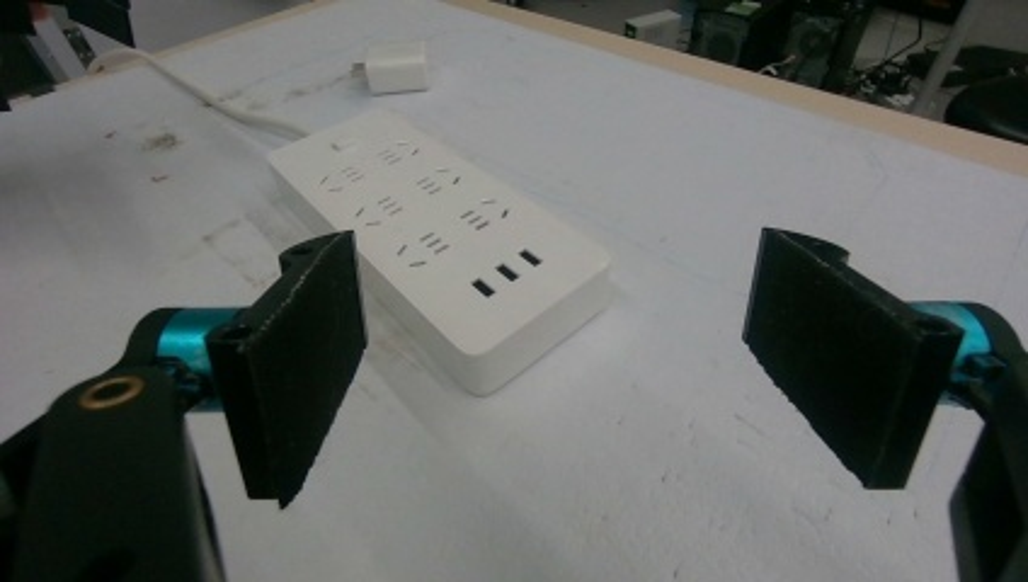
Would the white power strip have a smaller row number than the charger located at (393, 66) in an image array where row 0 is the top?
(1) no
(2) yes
1
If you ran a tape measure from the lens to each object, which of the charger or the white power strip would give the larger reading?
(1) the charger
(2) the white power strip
1
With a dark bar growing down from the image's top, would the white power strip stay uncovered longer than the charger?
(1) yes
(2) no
1
